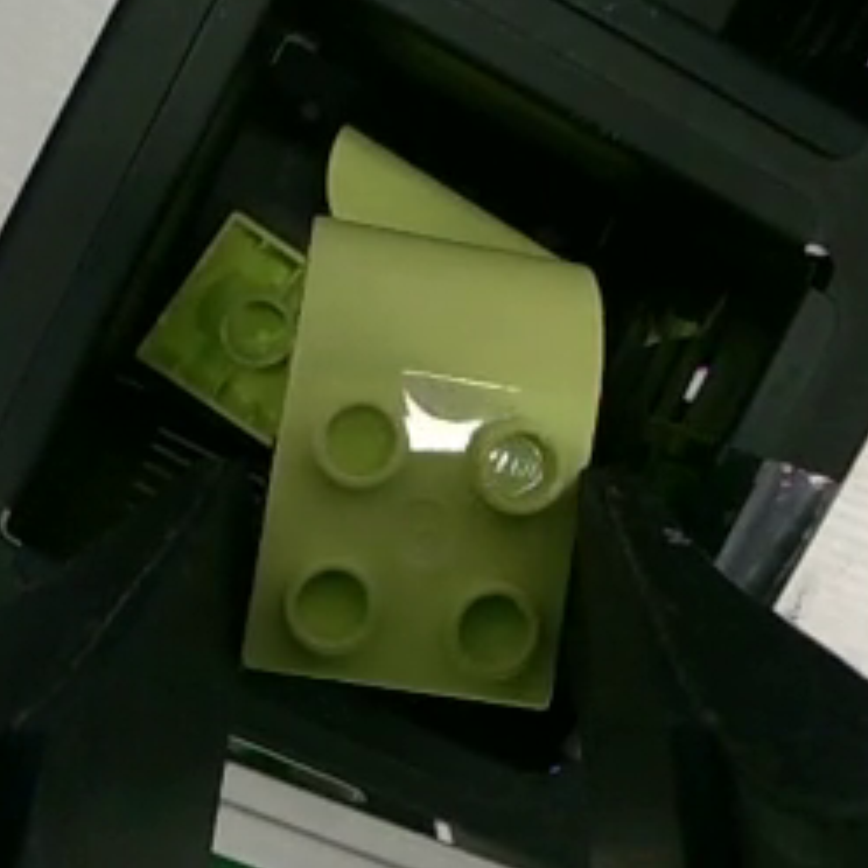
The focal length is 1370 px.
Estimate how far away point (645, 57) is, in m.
0.163
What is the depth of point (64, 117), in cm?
15.8
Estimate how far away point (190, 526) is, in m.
0.122
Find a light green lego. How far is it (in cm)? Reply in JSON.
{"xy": [414, 558], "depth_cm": 13.8}
